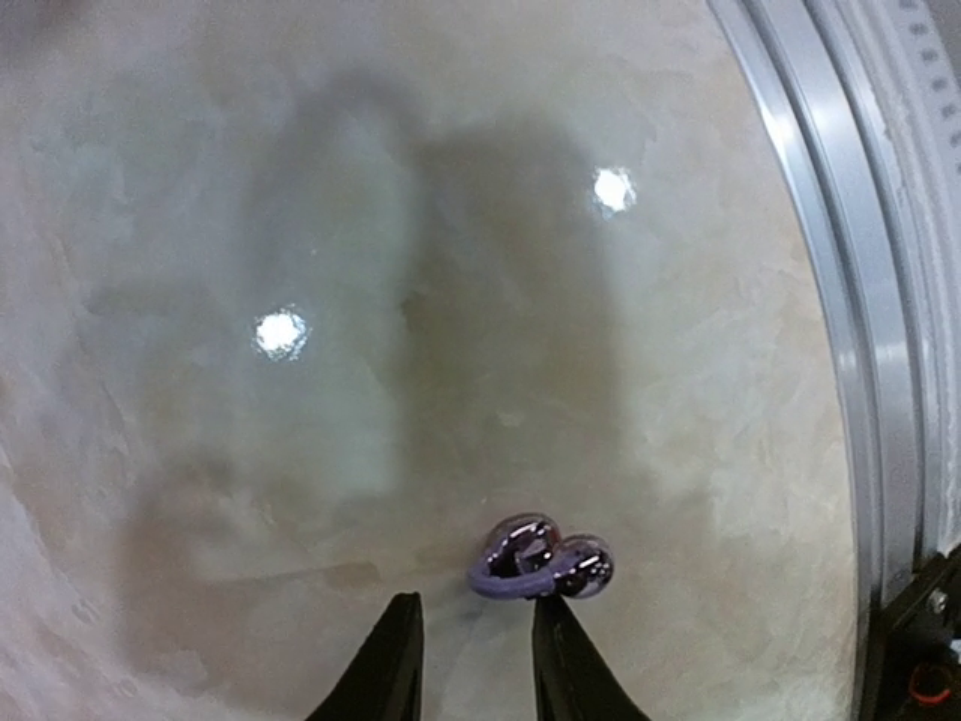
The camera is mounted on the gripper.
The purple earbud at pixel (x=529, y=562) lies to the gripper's right.
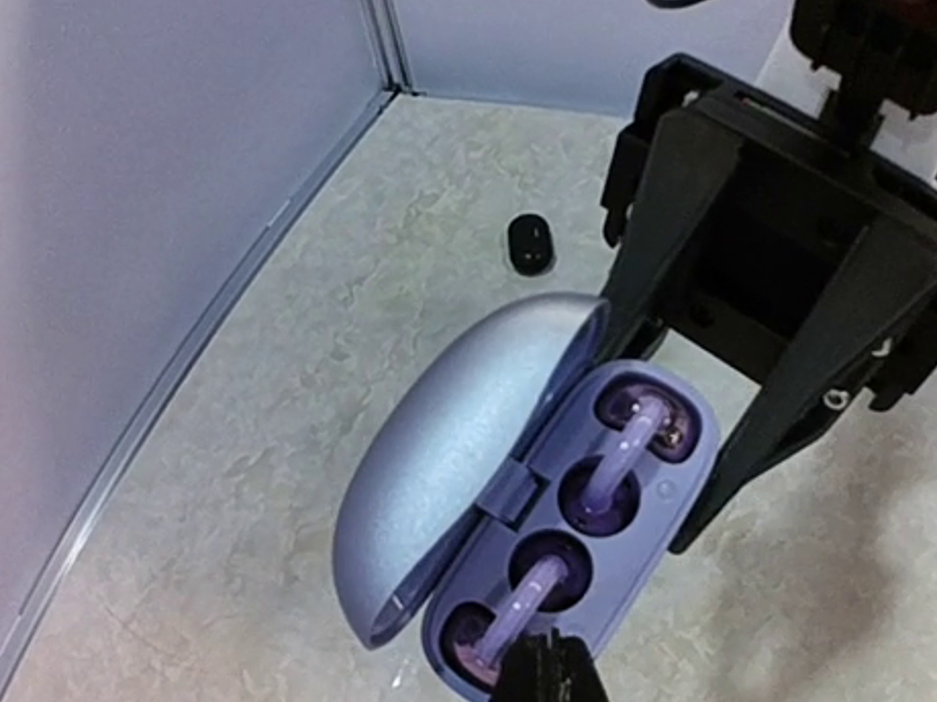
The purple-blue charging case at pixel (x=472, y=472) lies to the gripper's left.
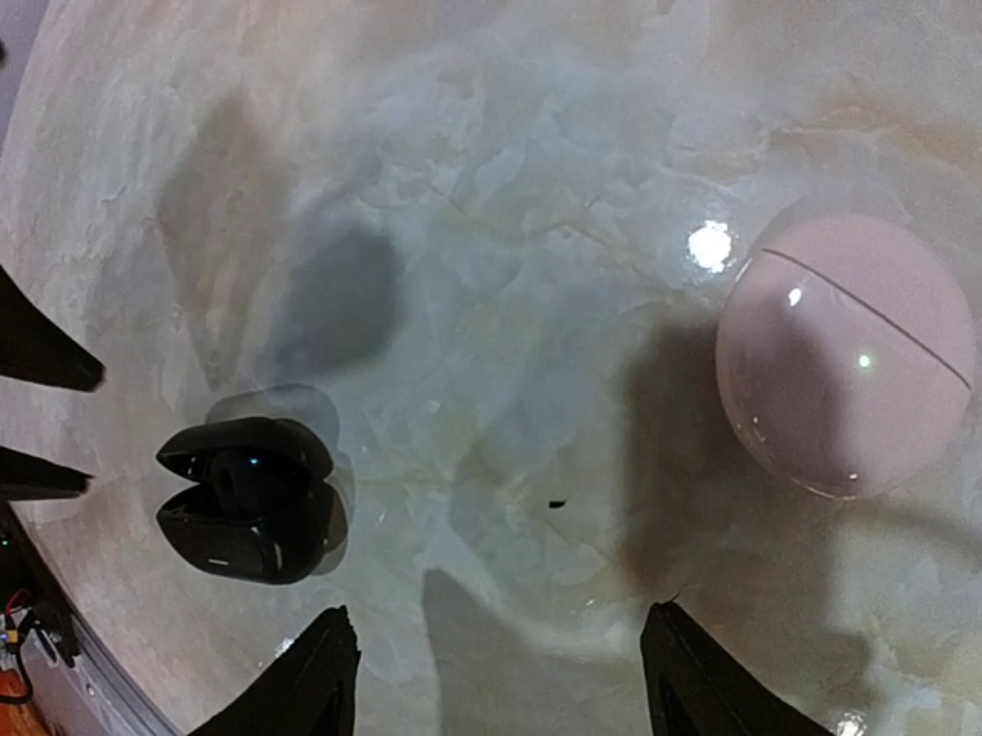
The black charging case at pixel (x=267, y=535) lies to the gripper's left.
